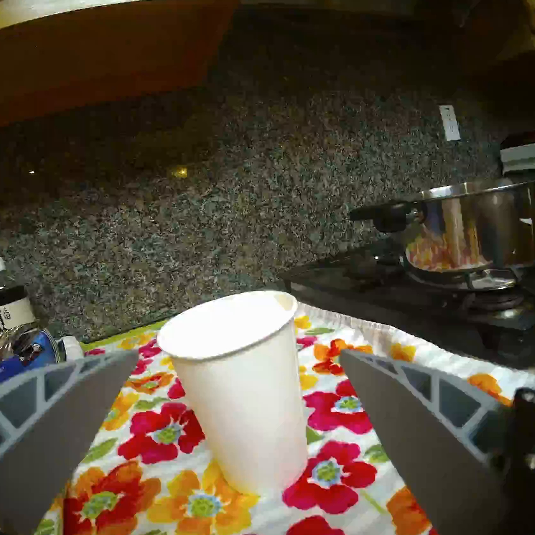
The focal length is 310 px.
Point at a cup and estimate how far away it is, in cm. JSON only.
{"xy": [230, 399], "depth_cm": 15.1}
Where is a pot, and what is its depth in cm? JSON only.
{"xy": [491, 224], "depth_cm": 26.8}
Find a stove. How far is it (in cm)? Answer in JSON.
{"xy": [510, 324], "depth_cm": 22.2}
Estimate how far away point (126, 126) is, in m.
0.59
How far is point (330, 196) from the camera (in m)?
0.75
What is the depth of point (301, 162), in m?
0.72
